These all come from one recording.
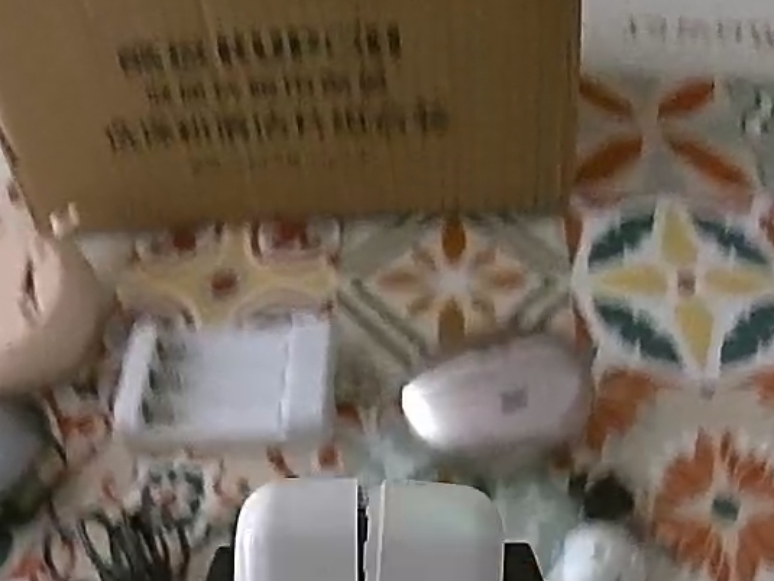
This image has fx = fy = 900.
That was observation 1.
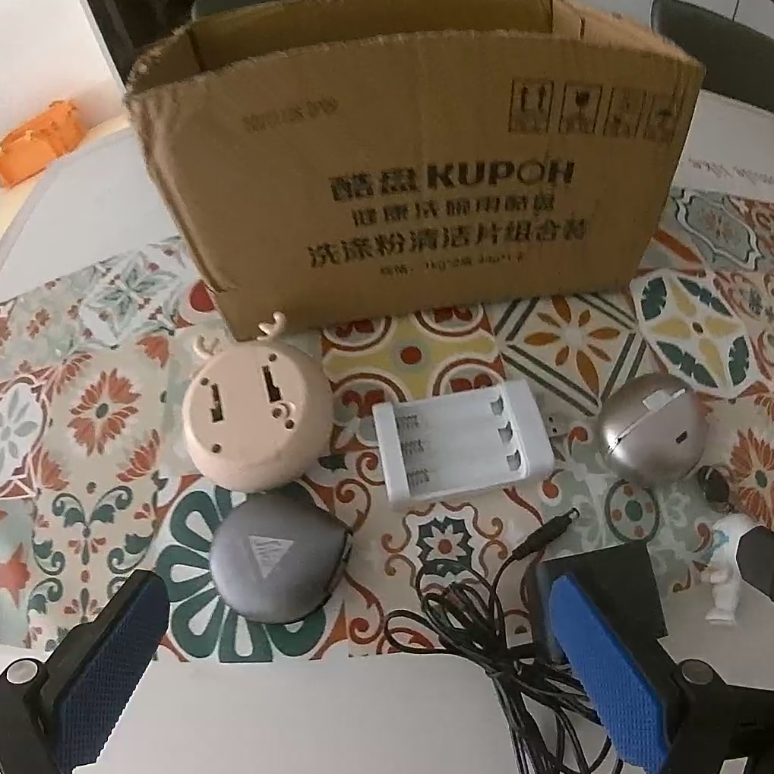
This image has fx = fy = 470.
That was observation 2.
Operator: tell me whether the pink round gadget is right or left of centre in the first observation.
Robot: left
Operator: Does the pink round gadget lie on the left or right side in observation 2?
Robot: left
